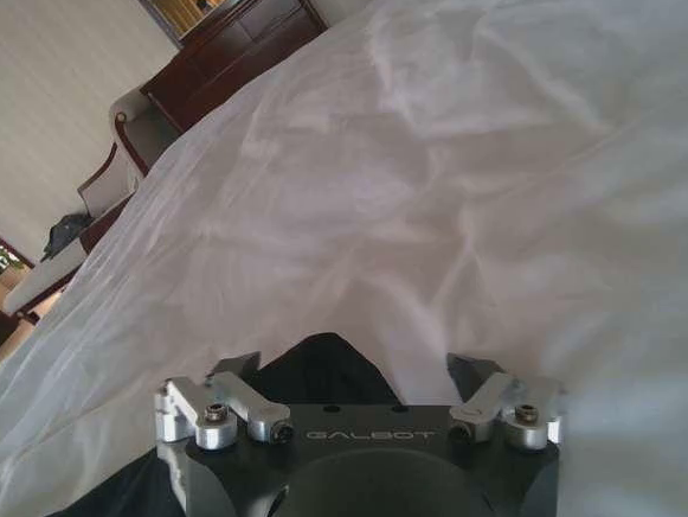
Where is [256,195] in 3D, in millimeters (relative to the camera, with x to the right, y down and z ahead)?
(-102, -74, 538)

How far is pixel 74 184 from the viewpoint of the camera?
3630 millimetres

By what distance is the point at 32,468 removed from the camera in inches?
14.59

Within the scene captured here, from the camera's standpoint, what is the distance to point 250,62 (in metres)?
2.806

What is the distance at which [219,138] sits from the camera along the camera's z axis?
958mm

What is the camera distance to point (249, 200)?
538 millimetres

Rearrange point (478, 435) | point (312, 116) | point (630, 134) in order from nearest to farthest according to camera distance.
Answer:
point (478, 435), point (630, 134), point (312, 116)

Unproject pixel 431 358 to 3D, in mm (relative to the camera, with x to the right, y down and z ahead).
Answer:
(42, 48, 224)

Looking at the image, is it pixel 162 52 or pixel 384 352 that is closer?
pixel 384 352

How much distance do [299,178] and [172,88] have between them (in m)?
2.765

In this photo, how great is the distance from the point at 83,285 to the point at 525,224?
0.755 meters

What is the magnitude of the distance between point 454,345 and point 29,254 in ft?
15.224

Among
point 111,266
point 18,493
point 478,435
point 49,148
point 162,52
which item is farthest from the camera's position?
point 49,148

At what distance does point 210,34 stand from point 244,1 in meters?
0.280

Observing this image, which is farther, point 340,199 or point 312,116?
point 312,116

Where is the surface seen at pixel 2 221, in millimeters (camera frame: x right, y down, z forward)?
(-2843, -311, 3762)

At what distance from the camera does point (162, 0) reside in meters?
2.989

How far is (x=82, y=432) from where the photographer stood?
14.51 inches

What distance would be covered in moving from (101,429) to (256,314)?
0.151m

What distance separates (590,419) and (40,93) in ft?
13.269

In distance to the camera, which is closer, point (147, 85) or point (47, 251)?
point (147, 85)

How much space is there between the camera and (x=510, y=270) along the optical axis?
0.753 ft

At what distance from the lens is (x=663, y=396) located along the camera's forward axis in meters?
0.148
